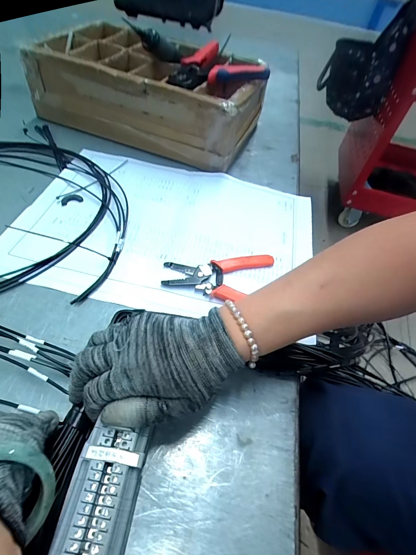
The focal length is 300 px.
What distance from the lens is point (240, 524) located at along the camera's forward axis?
0.242 meters

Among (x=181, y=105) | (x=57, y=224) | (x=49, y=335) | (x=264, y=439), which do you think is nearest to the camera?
(x=264, y=439)

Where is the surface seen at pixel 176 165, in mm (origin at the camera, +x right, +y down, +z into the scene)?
(-57, -206, 555)

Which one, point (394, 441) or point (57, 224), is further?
point (57, 224)

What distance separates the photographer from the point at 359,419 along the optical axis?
0.261 m

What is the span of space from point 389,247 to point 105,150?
20.50 inches

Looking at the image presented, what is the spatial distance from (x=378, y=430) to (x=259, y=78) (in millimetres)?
605

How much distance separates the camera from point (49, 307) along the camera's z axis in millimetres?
349

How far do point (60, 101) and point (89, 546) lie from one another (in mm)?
656

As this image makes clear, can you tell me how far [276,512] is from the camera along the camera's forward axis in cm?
25.0

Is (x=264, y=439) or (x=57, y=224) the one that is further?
(x=57, y=224)

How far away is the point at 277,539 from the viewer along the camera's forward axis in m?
0.239

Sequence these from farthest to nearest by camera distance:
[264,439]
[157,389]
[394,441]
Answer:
1. [264,439]
2. [394,441]
3. [157,389]

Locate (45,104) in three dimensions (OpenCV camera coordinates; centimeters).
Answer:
(-31.2, -33.4, 58.2)

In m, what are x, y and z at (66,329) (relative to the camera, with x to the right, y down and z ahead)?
(-0.156, 0.058, 0.333)

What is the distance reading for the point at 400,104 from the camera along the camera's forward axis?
885 mm

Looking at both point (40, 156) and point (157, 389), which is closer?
point (157, 389)

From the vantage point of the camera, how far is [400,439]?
0.819 feet

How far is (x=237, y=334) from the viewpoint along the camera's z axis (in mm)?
245

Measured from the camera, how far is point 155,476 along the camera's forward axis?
256mm

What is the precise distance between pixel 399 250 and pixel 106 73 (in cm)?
52.6

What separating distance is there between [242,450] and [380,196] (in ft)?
3.816

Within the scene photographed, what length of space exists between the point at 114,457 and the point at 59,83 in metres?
0.608
